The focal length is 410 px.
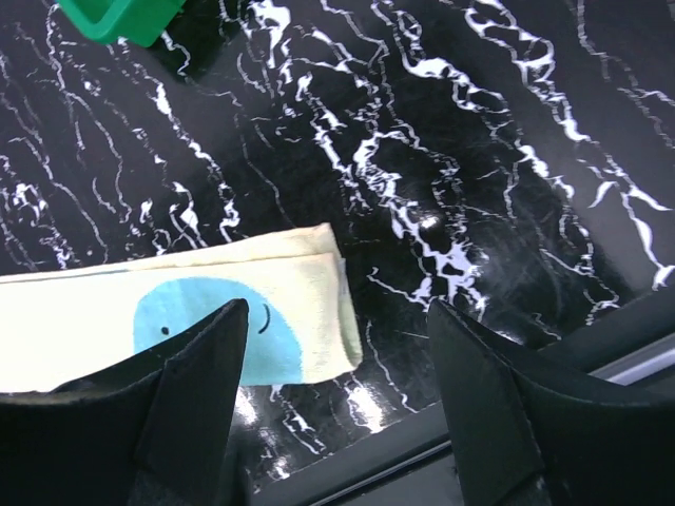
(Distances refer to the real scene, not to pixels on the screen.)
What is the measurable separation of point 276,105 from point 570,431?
13.48 inches

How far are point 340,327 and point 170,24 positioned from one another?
1.013 feet

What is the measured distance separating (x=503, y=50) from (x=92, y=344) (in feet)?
1.518

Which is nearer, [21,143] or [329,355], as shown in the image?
[329,355]

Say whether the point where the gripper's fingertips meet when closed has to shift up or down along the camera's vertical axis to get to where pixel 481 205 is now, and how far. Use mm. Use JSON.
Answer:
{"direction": "up", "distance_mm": 60}

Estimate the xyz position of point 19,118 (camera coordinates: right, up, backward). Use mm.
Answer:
(-329, 142, -417)

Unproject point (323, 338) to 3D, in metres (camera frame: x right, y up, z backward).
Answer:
(-0.016, -0.068, -0.348)

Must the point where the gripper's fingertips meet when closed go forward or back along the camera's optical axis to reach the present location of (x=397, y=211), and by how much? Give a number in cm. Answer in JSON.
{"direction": "forward", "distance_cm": 18.8}

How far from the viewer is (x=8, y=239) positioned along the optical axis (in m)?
0.436

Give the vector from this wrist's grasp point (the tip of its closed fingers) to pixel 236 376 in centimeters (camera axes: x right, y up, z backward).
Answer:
(-3.2, -1.9, 1.6)

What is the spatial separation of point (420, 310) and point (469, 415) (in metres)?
0.239

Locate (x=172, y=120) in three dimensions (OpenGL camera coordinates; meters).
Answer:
(-0.155, 0.126, -0.376)

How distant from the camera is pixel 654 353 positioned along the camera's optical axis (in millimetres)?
307

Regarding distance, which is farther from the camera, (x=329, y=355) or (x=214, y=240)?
(x=214, y=240)

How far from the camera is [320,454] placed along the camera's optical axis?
0.377m

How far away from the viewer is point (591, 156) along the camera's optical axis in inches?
11.79

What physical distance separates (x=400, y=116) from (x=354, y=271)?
0.131 m

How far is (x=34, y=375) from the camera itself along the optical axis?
44.5 cm

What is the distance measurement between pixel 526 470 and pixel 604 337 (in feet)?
0.963

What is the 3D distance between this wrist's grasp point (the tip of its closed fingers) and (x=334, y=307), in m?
0.194

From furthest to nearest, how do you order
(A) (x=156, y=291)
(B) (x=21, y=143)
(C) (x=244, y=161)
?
(B) (x=21, y=143)
(A) (x=156, y=291)
(C) (x=244, y=161)

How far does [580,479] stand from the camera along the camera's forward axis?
6.0 cm

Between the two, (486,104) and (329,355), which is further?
(329,355)

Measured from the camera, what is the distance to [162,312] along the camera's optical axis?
392 millimetres

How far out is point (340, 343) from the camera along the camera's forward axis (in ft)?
1.124

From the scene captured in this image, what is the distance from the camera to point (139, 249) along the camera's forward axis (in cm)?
39.9

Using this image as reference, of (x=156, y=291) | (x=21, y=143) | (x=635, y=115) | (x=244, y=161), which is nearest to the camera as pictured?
(x=635, y=115)
